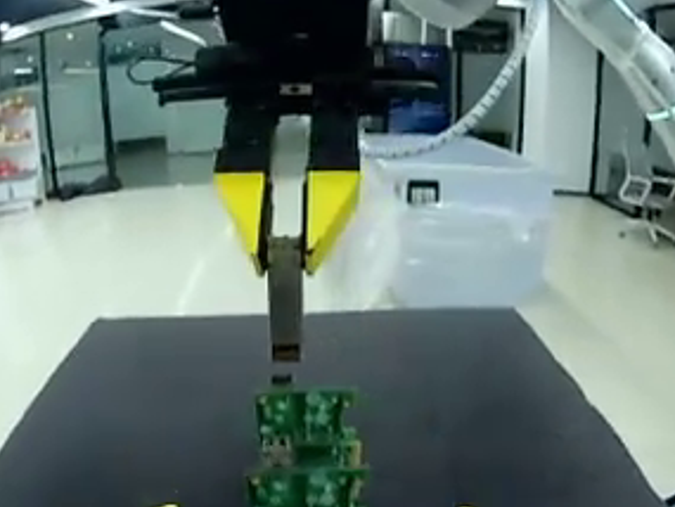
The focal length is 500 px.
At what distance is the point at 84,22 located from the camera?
16.554ft

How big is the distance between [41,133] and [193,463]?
6.149 meters

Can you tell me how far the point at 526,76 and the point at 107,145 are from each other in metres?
4.798

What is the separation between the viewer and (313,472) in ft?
0.793

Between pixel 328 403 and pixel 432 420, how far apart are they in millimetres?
248

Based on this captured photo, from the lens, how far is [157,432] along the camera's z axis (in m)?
0.490

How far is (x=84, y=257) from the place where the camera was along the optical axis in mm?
3559

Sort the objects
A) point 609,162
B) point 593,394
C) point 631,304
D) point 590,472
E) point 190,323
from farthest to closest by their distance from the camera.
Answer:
1. point 609,162
2. point 631,304
3. point 593,394
4. point 190,323
5. point 590,472

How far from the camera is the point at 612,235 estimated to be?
419.5cm

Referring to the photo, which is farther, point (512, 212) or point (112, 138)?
point (112, 138)

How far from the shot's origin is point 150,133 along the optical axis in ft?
17.621

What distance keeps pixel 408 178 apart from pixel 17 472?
2.134 meters

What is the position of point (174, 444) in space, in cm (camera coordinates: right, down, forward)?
(-17.1, 19.4, 47.1)

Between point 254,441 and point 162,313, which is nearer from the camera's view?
point 254,441

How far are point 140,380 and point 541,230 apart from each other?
233.6 centimetres

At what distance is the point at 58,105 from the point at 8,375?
14.311 feet

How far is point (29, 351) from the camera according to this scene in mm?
2168

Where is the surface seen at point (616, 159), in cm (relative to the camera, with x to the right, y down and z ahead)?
(309.8, -115.1, 491.0)

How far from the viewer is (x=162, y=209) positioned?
4760 mm

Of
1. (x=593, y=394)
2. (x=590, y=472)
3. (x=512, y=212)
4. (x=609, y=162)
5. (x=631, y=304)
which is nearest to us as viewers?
(x=590, y=472)

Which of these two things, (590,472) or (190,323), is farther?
(190,323)

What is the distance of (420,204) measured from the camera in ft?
7.799

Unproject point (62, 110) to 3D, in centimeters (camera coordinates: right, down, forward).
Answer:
(-323.6, -183.0, 517.1)
